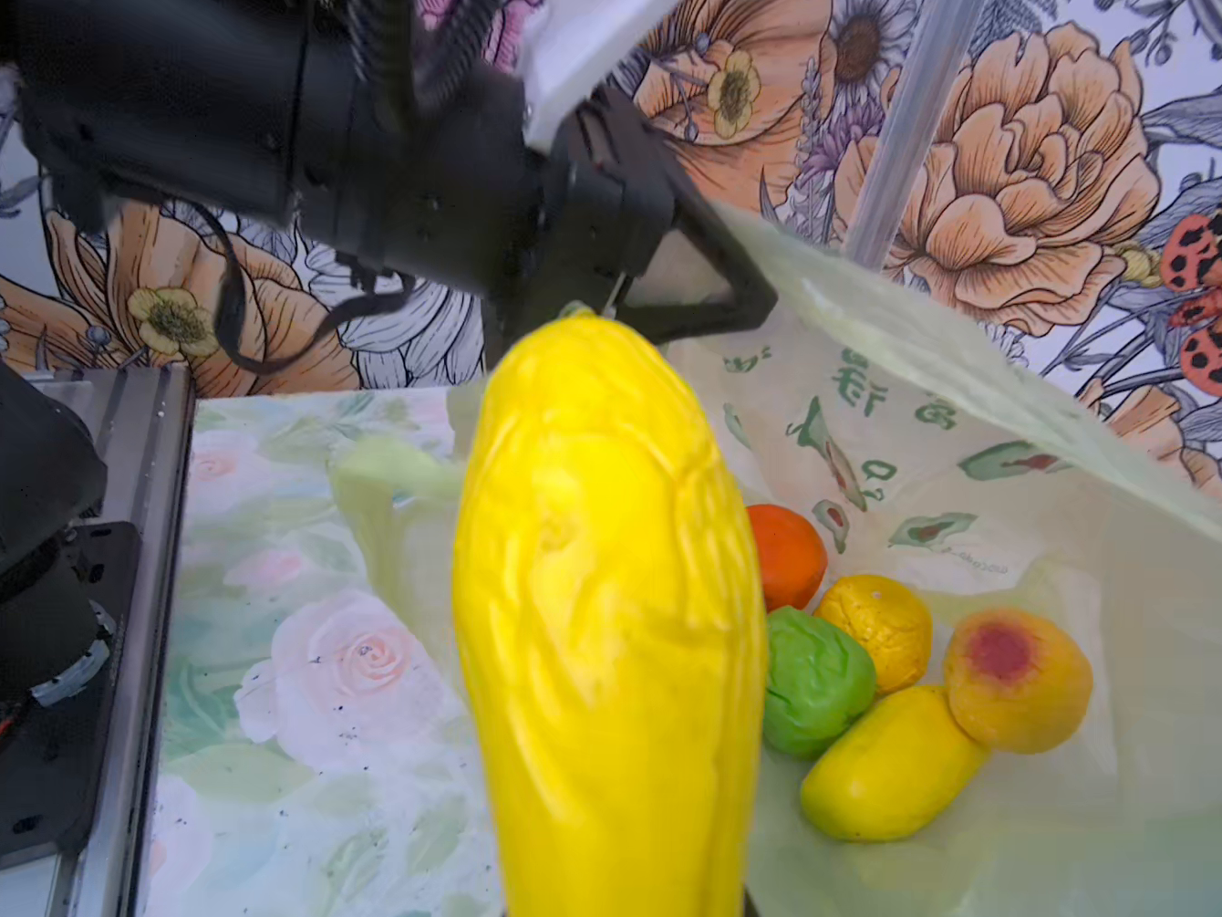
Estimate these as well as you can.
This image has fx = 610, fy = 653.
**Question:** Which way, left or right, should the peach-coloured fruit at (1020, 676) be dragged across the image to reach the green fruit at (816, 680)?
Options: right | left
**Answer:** left

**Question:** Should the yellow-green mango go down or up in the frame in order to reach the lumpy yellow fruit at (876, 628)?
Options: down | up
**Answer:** up

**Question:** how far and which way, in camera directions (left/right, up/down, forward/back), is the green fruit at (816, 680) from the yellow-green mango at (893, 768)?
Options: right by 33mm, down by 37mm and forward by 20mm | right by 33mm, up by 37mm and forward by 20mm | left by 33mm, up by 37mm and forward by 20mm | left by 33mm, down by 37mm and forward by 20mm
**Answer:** left by 33mm, up by 37mm and forward by 20mm

